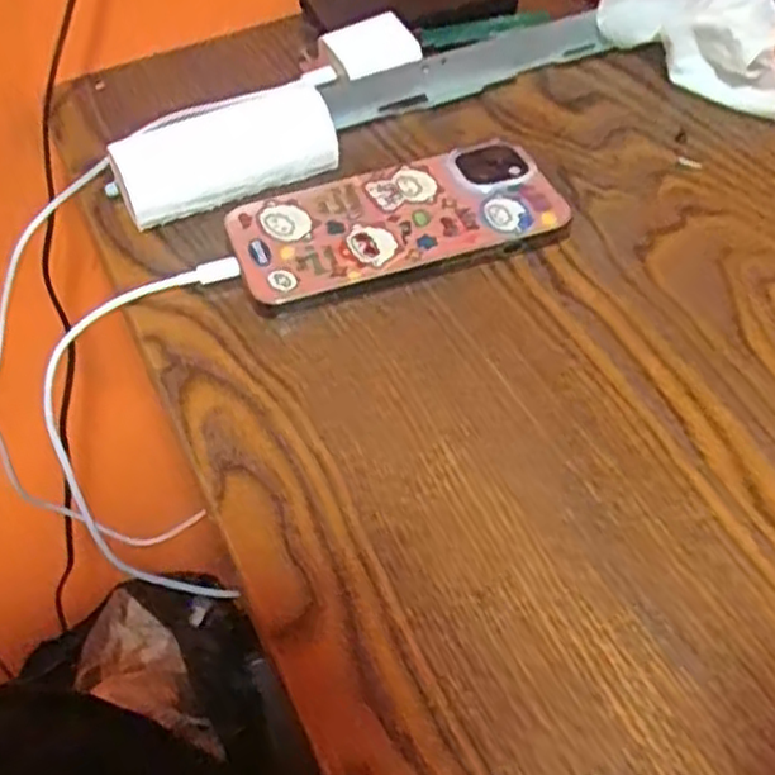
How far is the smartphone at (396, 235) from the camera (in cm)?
39.3
